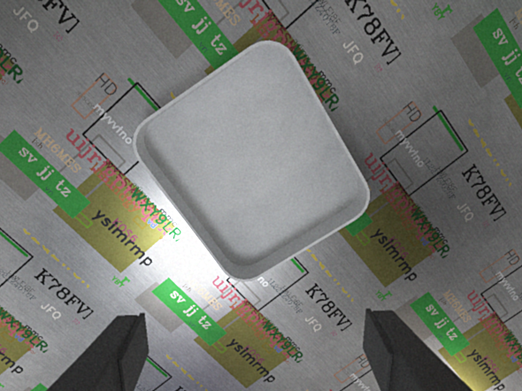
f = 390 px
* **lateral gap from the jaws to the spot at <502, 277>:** right: 24 cm
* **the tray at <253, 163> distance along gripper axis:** 24 cm
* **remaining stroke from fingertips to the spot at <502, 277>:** 25 cm
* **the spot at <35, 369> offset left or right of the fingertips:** left: 21 cm
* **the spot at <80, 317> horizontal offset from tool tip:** left: 16 cm
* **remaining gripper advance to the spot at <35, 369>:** 24 cm
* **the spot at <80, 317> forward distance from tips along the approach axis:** 24 cm
